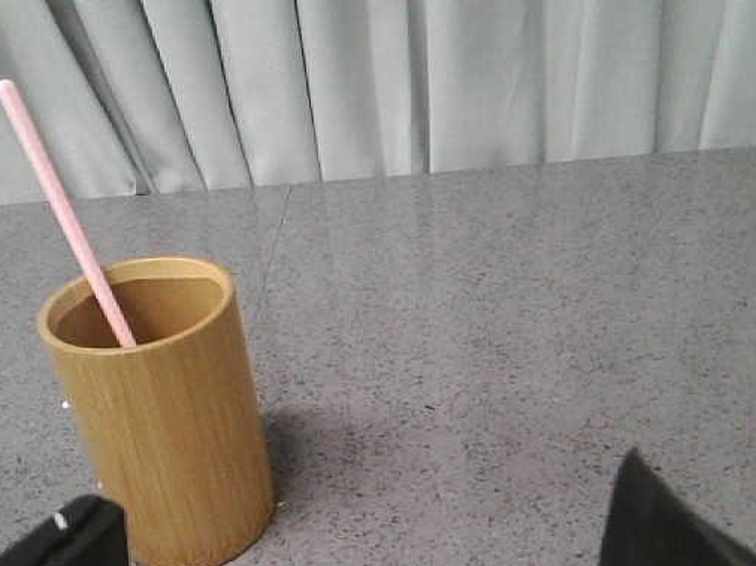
Is a right pan the correct fix for the cup being off-centre?
[A] yes
[B] no

B

If the gripper sweeps from the far right of the camera view to the far left, does it pass the cup before or after passing its current position?
[A] before
[B] after

B

